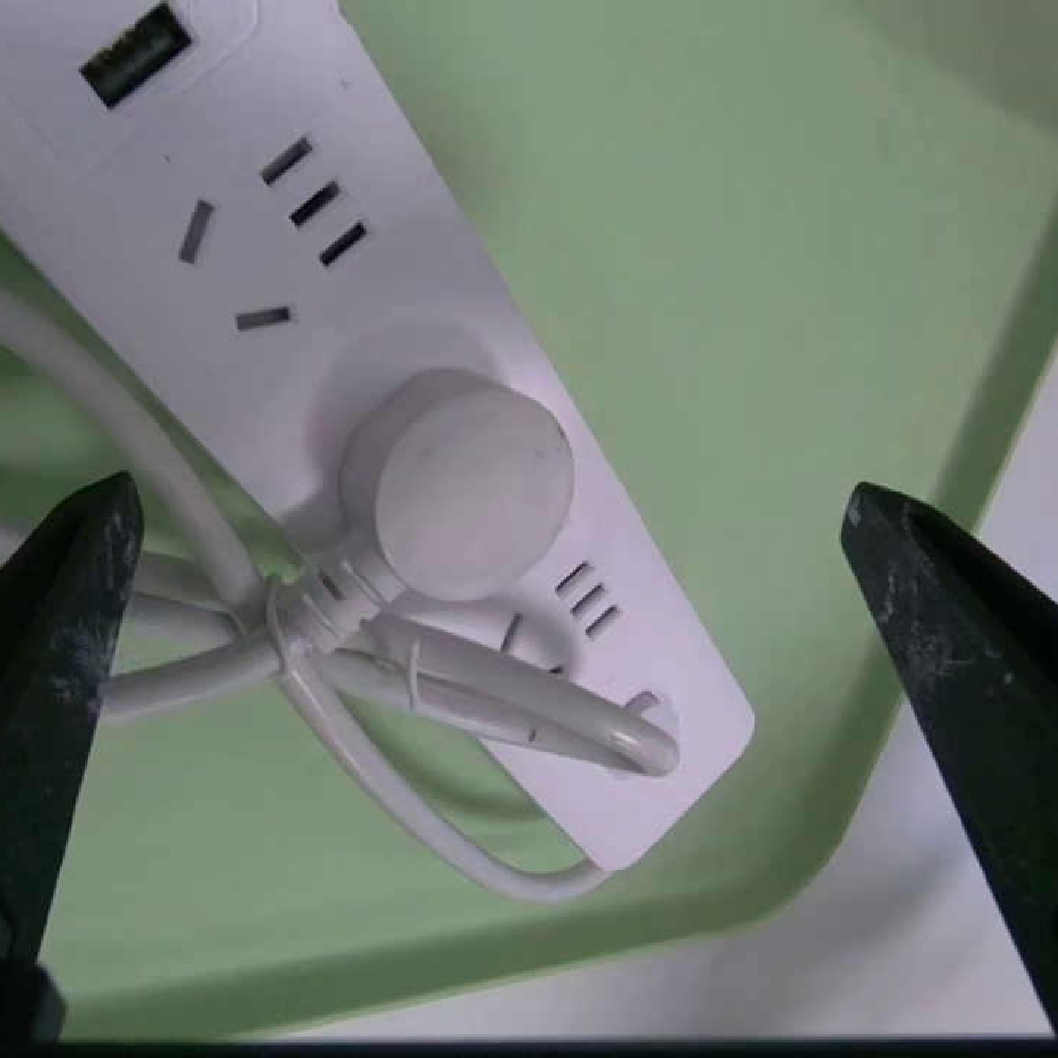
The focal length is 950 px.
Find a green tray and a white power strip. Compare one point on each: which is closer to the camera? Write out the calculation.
Green tray: at (786, 188), depth ~ 19.6 cm
White power strip: at (224, 203), depth ~ 11.5 cm
Comparison: 11.5 < 19.6
Answer: white power strip
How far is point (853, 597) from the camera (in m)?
0.261
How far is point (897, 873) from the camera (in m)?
0.340
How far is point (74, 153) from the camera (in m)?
0.106
